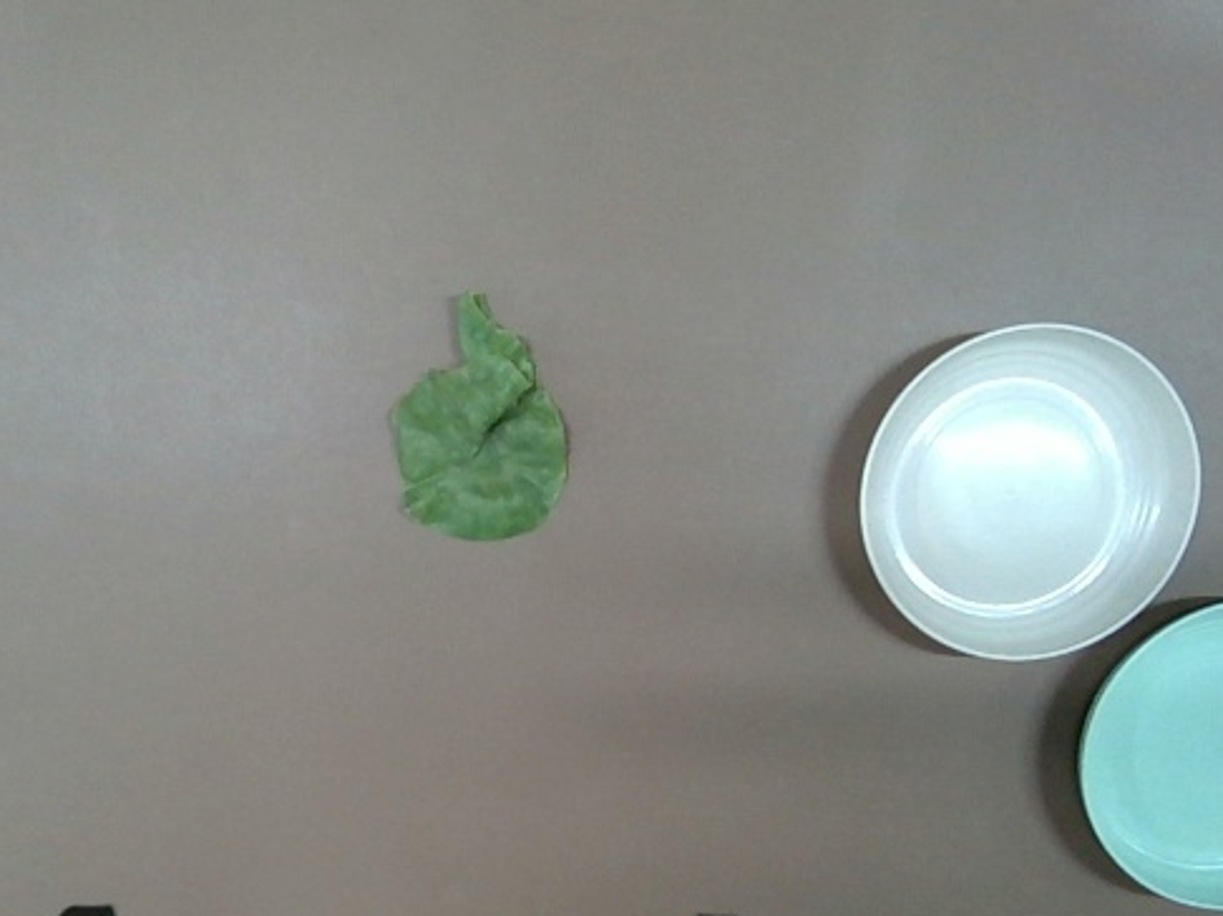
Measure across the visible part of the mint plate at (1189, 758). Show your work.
Real size ≈ 17.8 cm
Edge pixels: (1171, 622), (1171, 899)
Size in pixels = 899 - 622 = 277 px
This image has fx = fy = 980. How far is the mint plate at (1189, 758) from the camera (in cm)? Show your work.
Distance = focal length × real size / size in pixels = 980 × 17.8 / 277 = 63.0 cm
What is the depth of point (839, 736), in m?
0.61
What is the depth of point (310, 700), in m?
0.62
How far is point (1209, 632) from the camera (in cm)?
59.1
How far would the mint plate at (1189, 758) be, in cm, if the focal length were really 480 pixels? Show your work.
Distance = focal length × real size / size in pixels = 480 × 17.8 / 277 = 30.8 cm
